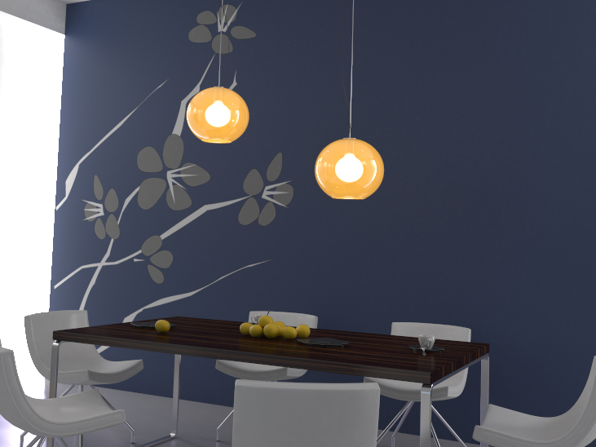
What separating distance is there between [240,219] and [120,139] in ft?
4.77

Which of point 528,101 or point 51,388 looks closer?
point 51,388

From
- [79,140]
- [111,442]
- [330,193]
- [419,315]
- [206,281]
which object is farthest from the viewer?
[79,140]

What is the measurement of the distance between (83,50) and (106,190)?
4.46ft

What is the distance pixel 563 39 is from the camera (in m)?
4.75

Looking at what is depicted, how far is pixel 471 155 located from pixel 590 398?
2.30 m

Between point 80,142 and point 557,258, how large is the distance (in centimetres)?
423

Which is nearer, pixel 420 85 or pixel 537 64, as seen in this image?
pixel 537 64

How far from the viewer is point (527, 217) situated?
4809mm

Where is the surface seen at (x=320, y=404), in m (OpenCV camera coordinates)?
(0.07, 0.60, 2.45)

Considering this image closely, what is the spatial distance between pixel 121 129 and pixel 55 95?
1151 millimetres

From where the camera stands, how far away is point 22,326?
676 centimetres

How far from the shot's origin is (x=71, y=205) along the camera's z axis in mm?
6588

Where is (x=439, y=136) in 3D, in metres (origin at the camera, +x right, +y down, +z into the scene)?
(0.99, -0.61, 5.09)

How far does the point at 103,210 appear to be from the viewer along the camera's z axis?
6.42 m

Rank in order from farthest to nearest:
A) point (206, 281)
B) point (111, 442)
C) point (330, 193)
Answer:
point (206, 281) → point (111, 442) → point (330, 193)

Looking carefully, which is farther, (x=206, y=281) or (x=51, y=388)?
(x=206, y=281)

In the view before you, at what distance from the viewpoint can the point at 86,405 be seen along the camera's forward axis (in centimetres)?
350

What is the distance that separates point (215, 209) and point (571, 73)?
2858mm

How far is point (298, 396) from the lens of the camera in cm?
244

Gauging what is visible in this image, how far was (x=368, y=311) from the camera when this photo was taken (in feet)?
17.3

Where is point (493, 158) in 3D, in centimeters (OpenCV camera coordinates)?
(133, -44, 492)

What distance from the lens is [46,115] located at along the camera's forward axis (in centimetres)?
696
